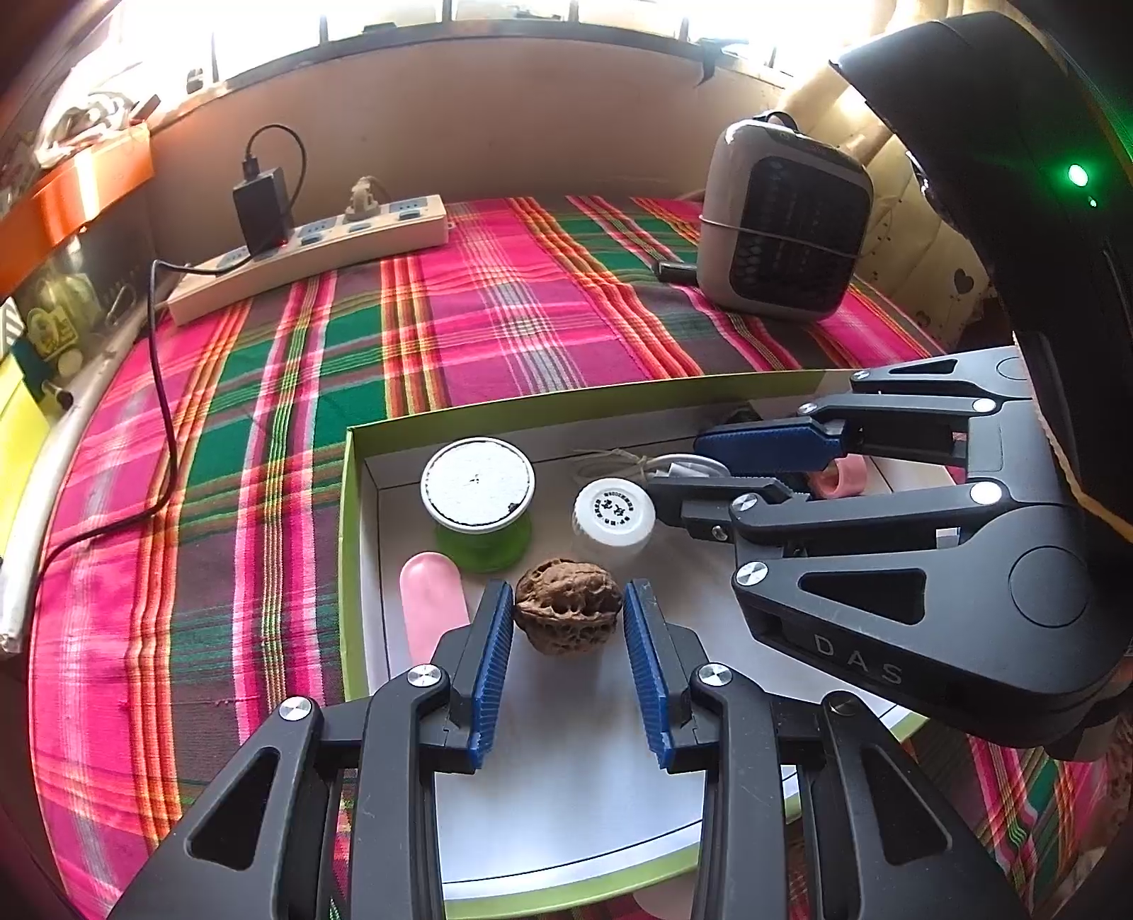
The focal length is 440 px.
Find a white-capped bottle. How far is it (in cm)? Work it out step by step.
Position in the image: (613, 512)
Opposite edges: (573, 513), (651, 533)
Apparent span = √((651 − 573)² + (533 − 513)²) = 81 px
True span ≈ 2.6 cm
Depth = focal length × true span ÷ apparent span = 440 × 2.6 ÷ 81 = 14.1 cm
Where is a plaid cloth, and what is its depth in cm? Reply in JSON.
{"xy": [496, 319], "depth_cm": 23.4}
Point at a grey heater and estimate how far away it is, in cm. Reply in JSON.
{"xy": [783, 220], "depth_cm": 20.4}
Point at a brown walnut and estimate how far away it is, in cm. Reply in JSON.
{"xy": [567, 606], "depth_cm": 11.1}
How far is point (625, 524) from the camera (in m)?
0.137
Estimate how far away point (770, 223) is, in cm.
20.6
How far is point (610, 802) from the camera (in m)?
0.102
